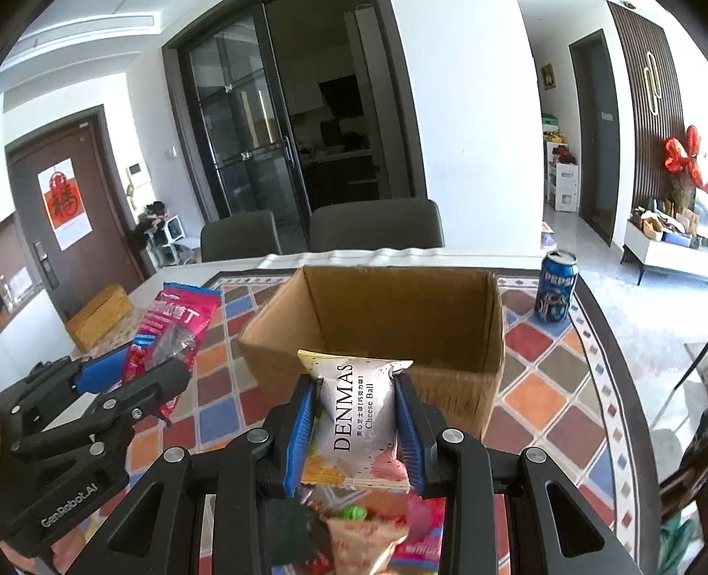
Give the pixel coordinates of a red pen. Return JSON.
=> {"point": null}
